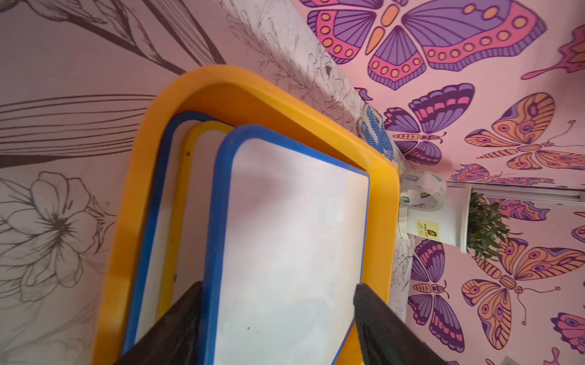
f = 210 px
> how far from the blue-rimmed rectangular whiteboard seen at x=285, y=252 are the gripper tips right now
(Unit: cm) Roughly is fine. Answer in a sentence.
The distance from the fingertips to the blue-rimmed rectangular whiteboard seen at x=285, y=252 is 3 cm.
